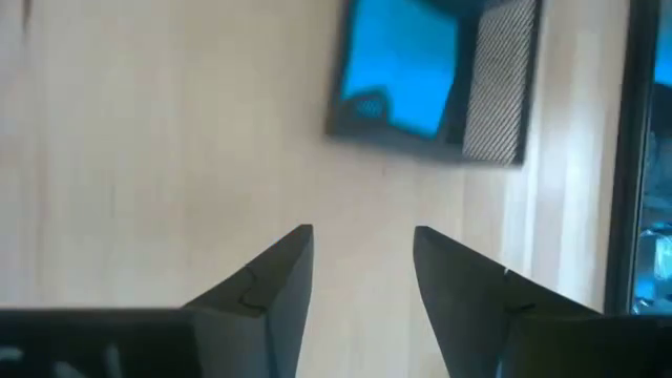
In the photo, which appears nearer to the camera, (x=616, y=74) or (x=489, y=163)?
(x=489, y=163)

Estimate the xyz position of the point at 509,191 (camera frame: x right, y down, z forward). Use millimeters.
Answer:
(142, 3, 277)

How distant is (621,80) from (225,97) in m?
0.418

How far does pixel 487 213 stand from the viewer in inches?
10.41

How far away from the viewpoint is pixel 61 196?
13.2 centimetres

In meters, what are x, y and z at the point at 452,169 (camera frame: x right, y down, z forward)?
(0.083, -0.013, 0.241)

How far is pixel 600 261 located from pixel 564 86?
0.649 feet

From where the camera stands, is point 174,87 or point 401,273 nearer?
point 174,87

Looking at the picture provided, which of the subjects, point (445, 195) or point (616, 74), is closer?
point (445, 195)

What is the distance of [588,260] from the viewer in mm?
353

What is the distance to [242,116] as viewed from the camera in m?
0.165

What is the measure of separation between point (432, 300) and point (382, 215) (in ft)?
0.398

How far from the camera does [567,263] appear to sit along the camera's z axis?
33.1 centimetres

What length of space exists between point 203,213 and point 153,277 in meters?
0.035

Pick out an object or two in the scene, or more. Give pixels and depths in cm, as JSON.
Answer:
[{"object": "organizer", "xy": [494, 100], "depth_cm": 21.0}]

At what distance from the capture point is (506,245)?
279 millimetres

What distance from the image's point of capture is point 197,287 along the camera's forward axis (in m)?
0.159

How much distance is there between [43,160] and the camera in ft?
0.422
